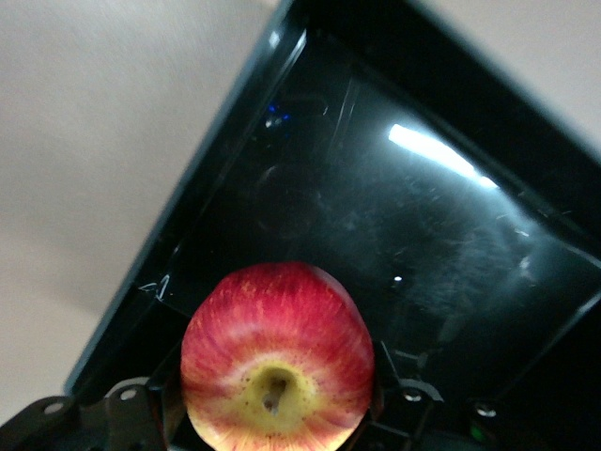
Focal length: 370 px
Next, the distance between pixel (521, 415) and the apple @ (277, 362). ~28.6 cm
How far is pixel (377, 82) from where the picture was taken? ~23.1 cm
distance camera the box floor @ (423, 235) ~26.6 cm
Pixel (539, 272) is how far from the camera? ~27.9 cm
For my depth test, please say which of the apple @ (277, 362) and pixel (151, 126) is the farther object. Pixel (151, 126)
